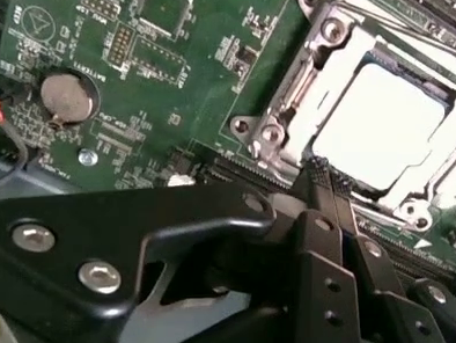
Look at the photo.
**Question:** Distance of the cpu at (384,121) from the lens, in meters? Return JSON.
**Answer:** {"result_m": 0.180}

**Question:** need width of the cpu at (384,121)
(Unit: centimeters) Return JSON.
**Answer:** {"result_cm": 4.2}

